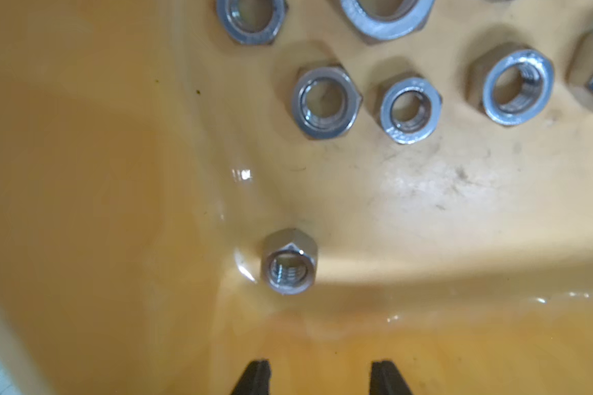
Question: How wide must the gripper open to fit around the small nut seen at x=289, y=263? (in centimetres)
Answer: 2.0 centimetres.

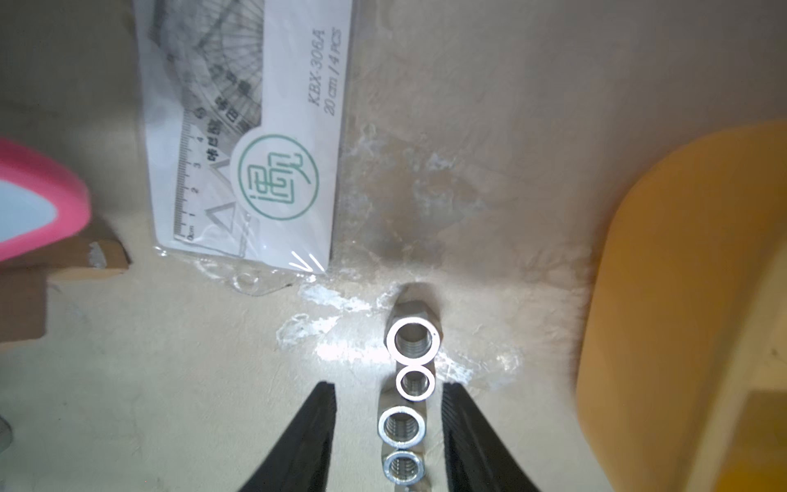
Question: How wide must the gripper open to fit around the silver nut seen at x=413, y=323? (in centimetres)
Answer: 2.5 centimetres.

